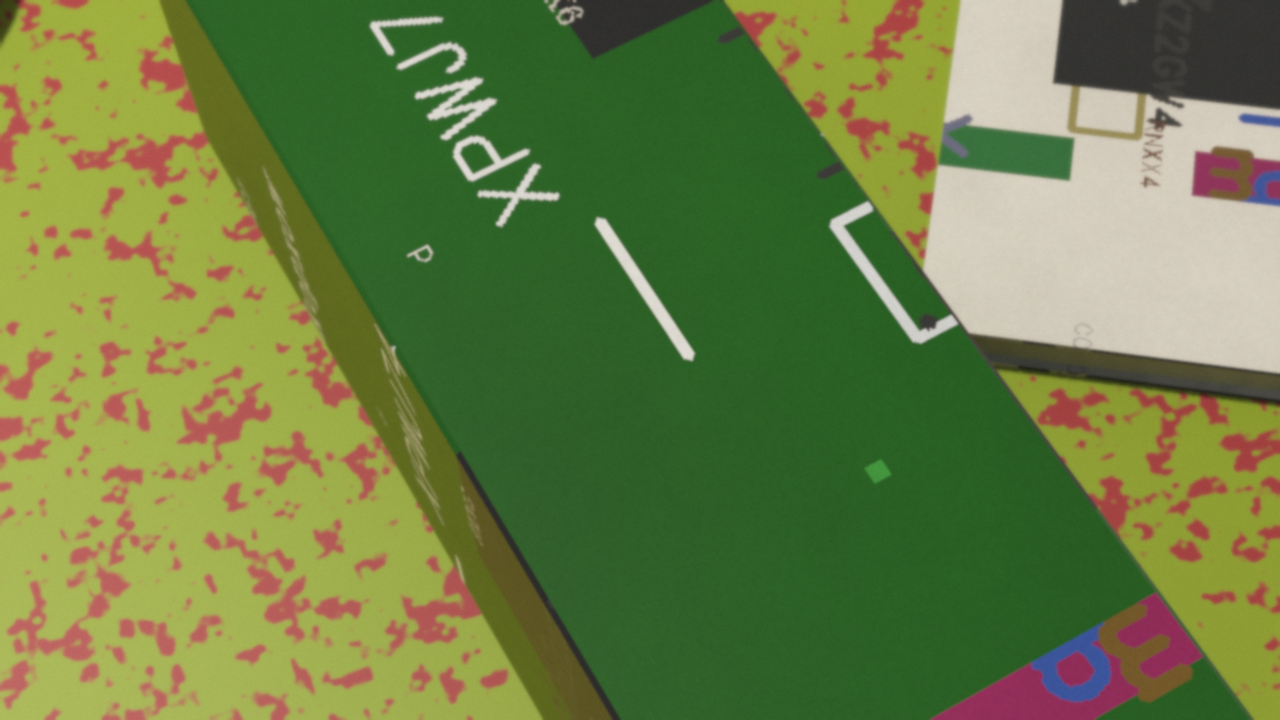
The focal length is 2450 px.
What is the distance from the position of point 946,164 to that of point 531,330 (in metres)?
0.107

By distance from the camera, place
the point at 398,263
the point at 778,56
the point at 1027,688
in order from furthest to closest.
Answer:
the point at 778,56 > the point at 398,263 > the point at 1027,688

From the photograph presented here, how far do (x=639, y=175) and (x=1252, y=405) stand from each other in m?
0.118

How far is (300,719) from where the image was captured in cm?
37.8

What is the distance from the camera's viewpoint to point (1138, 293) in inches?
15.66

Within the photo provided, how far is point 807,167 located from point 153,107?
14.4cm

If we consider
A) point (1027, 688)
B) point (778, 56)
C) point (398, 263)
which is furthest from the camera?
point (778, 56)

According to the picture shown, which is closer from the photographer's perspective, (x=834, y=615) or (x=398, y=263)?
(x=834, y=615)

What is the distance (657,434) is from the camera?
1.064ft

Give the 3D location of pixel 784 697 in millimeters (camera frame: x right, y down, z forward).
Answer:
(18, 42, 305)

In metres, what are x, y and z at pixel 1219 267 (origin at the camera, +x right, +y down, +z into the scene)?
(0.094, -0.015, 0.399)

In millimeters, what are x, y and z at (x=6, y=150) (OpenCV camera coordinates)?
(-112, -37, 432)

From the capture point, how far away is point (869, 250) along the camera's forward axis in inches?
13.26

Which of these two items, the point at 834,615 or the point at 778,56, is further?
the point at 778,56

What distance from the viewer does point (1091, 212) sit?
1.331 feet

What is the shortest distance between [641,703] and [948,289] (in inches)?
4.70

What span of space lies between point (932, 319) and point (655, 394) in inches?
1.53

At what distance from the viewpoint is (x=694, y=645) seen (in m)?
0.309

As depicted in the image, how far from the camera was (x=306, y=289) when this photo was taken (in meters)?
0.397

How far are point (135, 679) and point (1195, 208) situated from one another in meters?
0.188

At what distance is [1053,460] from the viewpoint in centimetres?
32.0

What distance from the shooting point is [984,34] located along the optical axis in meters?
0.424
